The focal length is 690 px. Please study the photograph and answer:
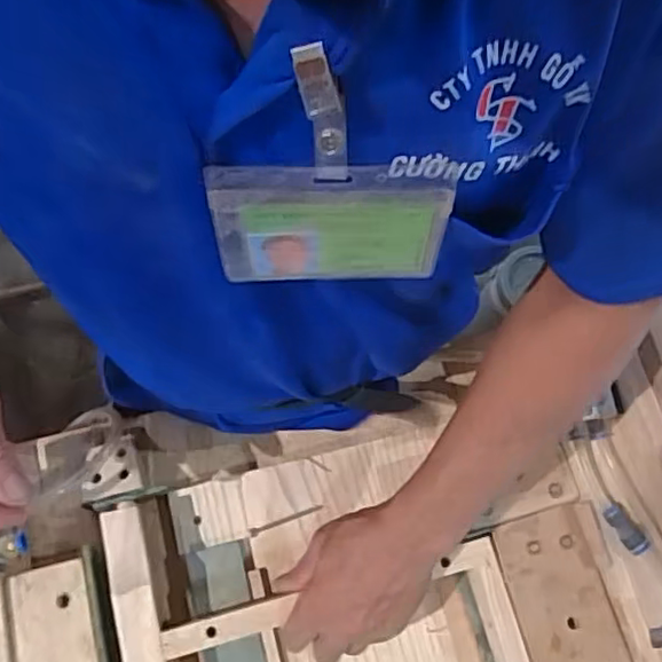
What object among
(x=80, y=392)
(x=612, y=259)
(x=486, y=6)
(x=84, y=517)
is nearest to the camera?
(x=486, y=6)

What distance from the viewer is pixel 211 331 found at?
40.2 centimetres

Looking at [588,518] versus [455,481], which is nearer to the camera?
[455,481]

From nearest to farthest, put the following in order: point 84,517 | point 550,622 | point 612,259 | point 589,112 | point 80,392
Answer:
point 589,112, point 612,259, point 550,622, point 84,517, point 80,392

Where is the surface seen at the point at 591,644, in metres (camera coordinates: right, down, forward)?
(0.209, 0.251, 0.555)

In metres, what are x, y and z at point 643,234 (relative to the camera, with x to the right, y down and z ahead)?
(0.159, -0.049, 0.353)

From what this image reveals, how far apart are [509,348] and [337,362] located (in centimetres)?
11.7

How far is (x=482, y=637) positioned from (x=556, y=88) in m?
0.481

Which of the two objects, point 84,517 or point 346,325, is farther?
point 84,517

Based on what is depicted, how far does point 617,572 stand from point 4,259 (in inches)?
55.54

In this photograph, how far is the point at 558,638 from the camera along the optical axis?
0.556 metres

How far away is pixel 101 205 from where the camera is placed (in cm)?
30.3

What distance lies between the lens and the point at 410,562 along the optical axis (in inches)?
19.79

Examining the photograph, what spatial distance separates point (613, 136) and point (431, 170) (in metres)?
0.084

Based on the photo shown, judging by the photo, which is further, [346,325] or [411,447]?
[411,447]

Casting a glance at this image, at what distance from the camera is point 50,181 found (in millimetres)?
294

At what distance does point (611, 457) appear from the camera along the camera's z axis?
589mm

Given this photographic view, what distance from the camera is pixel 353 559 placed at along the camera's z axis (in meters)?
0.507

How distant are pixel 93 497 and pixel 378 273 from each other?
14.39 inches

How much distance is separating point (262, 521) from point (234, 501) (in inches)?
1.24

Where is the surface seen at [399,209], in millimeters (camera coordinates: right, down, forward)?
(29, -52, 295)

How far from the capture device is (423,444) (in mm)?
647

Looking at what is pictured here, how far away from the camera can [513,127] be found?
27.9 cm
